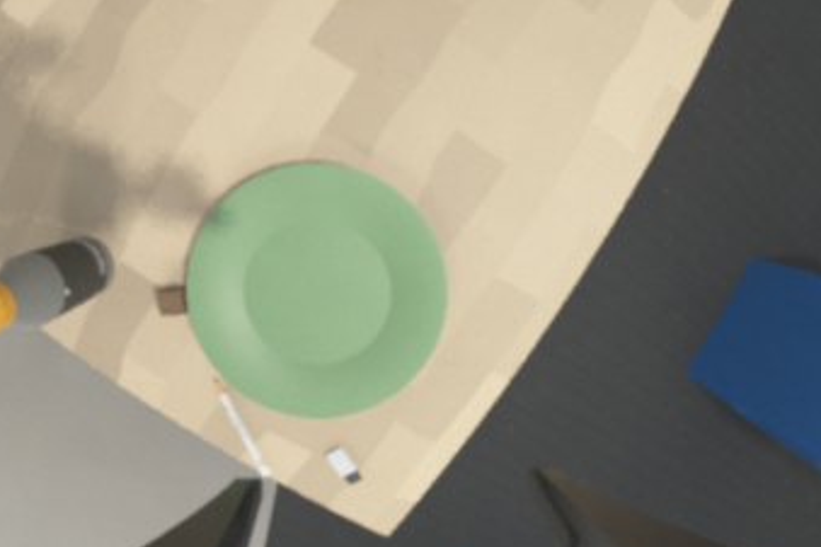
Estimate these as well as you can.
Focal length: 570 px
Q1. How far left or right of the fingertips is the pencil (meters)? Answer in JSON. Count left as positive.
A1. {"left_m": 0.103}

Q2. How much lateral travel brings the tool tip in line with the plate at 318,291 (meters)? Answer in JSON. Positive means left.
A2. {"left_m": 0.038}

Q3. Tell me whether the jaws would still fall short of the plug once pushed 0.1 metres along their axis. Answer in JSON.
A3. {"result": true}

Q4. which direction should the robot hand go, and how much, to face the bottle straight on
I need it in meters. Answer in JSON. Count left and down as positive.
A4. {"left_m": 0.210, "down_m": -0.015}

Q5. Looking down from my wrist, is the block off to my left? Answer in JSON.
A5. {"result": true}

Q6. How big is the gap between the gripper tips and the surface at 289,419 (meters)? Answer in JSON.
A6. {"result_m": 0.342}

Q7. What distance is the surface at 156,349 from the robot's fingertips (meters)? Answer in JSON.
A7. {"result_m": 0.361}

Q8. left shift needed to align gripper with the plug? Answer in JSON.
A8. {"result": true}

